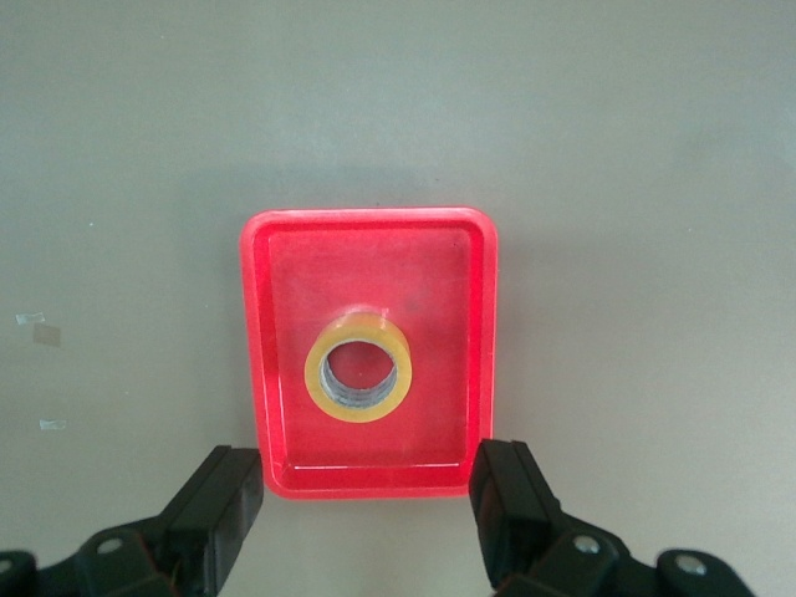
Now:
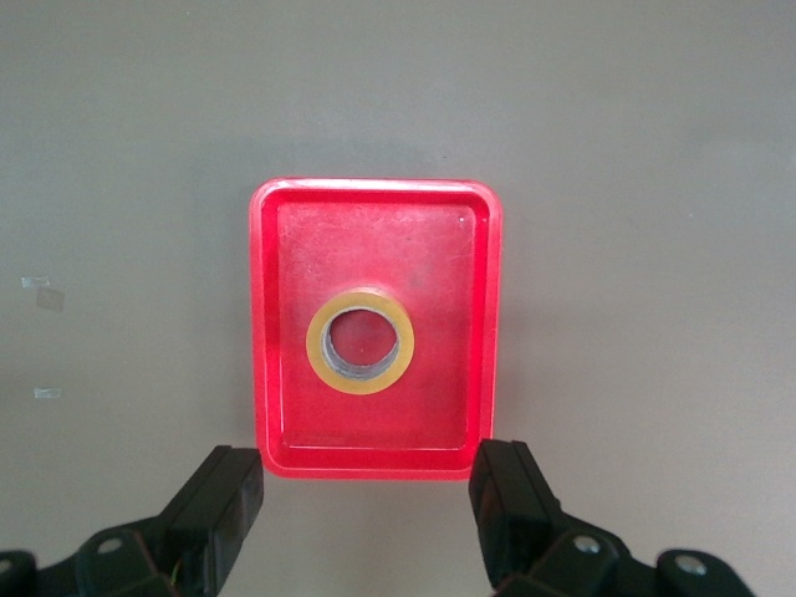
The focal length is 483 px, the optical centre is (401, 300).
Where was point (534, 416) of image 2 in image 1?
[533, 431]
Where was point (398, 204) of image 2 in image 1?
[391, 230]
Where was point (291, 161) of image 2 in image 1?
[280, 189]
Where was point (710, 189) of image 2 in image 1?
[711, 203]
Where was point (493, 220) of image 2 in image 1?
[487, 244]
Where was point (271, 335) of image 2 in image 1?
[269, 364]
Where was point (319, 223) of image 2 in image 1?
[311, 251]
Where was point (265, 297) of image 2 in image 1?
[261, 329]
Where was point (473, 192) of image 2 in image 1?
[467, 217]
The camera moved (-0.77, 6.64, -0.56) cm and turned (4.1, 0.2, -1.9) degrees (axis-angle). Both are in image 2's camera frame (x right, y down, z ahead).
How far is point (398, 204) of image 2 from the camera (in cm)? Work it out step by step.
Same point in image 1: (391, 230)
Lens distortion: small
Corrected for the turn = (391, 230) rotated by (-4.1, -0.2, 1.9) degrees = (391, 265)
Disparity in y = 265 − 204 = 61 px
Pixels from centre = 265 − 300 = -35 px
Depth = (focal length × move down − pixels from centre × move ahead) ÷ disparity = (483 × 6.64 − (-35) × (-0.56)) ÷ 61 = (3207.12 − 19.6) ÷ 61 = 3187.52 ÷ 61 = 52.3 cm
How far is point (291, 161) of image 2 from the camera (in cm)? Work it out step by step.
Same point in image 1: (280, 189)
Lens distortion: small
Corrected for the turn = (280, 189) rotated by (-4.1, -0.2, 1.9) degrees = (283, 221)
Disparity in y = 221 − 161 = 60 px
Pixels from centre = 221 − 300 = -79 px
Depth = (focal length × move down − pixels from centre × move ahead) ÷ disparity = (483 × 6.64 − (-79) × (-0.56)) ÷ 60 = (3207.12 − 44.24) ÷ 60 = 3162.88 ÷ 60 = 52.7 cm
